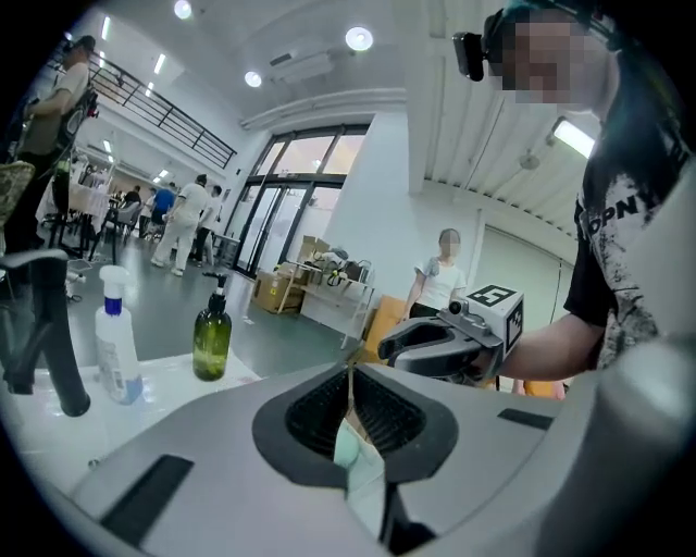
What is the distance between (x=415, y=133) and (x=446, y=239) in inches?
46.29

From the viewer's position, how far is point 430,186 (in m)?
2.219

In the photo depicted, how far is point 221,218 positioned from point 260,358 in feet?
14.588

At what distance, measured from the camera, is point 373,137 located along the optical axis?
2.622 metres

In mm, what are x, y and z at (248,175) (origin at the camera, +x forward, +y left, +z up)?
(3854, 2957, 3068)

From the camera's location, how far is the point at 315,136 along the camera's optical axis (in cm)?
347.4

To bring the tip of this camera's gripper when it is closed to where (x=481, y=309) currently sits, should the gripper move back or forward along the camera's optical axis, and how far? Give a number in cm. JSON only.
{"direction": "forward", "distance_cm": 6.7}

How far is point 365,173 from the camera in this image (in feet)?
8.469

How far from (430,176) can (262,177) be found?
13.274ft

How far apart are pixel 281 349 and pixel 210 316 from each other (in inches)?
51.92

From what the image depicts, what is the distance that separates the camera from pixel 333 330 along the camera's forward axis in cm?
224.2

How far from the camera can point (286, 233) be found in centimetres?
334.3

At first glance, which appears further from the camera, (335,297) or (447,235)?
(335,297)

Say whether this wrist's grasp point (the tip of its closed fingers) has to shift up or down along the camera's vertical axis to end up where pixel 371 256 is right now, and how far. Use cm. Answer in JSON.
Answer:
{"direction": "up", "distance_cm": 42.7}

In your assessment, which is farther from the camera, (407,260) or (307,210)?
(307,210)

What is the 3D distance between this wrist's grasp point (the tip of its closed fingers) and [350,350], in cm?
184.9

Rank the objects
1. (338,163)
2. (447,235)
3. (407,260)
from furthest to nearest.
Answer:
(338,163), (407,260), (447,235)

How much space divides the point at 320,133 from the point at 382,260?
13.041 ft

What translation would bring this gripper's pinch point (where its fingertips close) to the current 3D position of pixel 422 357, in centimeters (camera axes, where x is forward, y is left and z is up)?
(2.4, -5.7, -1.5)

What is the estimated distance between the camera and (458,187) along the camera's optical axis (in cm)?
204.0

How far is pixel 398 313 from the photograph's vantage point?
2.045 m

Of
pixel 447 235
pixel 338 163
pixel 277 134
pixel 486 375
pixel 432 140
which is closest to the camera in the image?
pixel 486 375

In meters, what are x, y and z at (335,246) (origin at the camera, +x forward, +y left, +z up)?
(2.613, 0.240, 0.561)

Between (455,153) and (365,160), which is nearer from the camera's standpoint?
(455,153)

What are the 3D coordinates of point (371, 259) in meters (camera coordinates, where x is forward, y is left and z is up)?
(2.426, -0.312, 0.324)

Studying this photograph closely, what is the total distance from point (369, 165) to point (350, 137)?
4.971 ft

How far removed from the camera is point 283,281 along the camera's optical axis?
205.3cm
